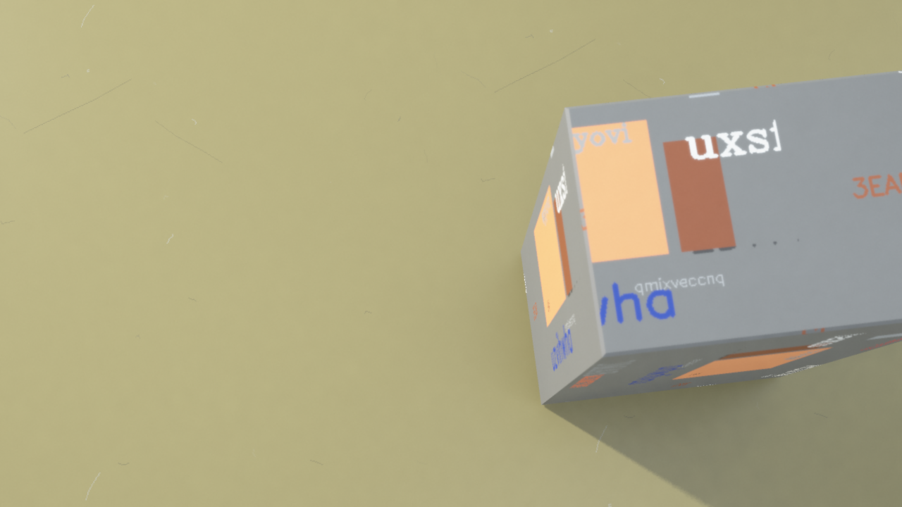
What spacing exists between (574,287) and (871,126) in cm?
7.9

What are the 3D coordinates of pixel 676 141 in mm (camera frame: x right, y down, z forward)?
(53, -26, 229)

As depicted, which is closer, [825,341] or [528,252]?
[825,341]

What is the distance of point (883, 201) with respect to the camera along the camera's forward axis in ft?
0.740

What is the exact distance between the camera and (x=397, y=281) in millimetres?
380

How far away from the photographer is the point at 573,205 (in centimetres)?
23.4

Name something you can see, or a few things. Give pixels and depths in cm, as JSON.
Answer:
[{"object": "box", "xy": [717, 236], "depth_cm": 22.4}]

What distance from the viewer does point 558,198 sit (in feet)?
0.851

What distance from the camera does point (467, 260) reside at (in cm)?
38.2

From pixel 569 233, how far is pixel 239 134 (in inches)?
7.49

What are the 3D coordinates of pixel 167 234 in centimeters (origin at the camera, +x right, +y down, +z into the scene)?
(-11.1, -0.7, 38.4)

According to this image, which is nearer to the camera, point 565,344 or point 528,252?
point 565,344

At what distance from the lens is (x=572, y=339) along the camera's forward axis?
263 millimetres

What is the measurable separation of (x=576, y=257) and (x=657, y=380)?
9.0cm

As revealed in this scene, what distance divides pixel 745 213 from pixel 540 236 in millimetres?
93

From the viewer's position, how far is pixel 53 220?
386 mm

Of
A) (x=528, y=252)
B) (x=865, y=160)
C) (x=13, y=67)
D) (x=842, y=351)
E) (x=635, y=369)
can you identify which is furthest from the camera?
(x=13, y=67)

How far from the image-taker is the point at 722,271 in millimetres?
222
